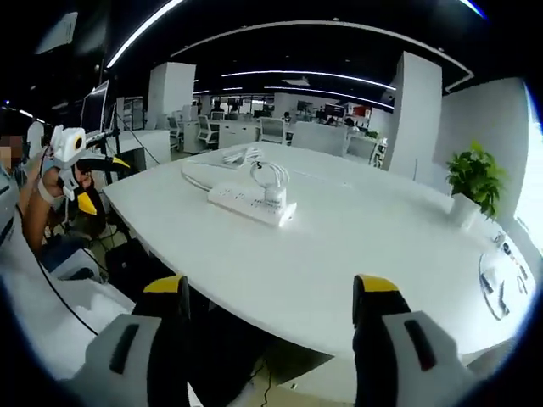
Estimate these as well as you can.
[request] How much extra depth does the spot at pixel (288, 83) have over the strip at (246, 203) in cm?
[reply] 403.6 centimetres
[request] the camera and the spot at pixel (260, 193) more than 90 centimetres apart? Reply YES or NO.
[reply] NO
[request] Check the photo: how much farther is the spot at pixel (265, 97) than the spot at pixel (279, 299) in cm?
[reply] 440.4 centimetres
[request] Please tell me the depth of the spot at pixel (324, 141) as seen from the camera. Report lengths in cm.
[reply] 138.4 centimetres
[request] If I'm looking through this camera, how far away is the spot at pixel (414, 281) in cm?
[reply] 23.0 centimetres
